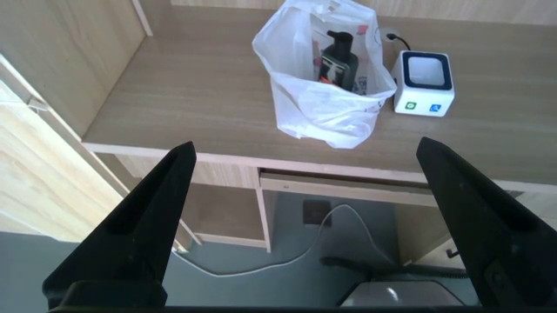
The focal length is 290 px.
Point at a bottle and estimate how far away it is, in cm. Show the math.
Pixel: (339, 61)
Edges: (322, 55), (358, 64)
Span in the image = √((358 - 322)² + (64 - 55)²) = 37 px
True span ≈ 6.4 cm
Depth = focal length · true span / span in the image = 290 · 6.4 / 37 = 50.2 cm
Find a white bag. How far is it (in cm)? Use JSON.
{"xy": [325, 113], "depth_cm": 45.1}
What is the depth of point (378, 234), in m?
1.114
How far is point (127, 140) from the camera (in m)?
0.511
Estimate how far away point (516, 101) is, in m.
0.562
